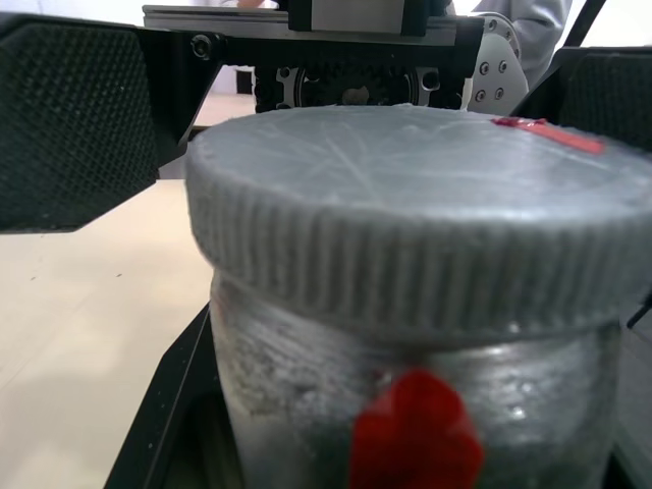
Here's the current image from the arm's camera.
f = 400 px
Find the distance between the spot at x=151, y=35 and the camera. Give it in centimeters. About 7.6 cm.
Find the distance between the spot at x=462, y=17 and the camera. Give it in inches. About 3.9 in from the camera.
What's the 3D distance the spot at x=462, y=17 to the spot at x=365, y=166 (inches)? The distance is about 2.4 in.
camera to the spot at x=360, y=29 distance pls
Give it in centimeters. It's roughly 9.8 cm from the lens.
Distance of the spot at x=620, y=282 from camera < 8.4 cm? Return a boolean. True
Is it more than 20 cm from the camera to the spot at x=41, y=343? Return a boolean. True
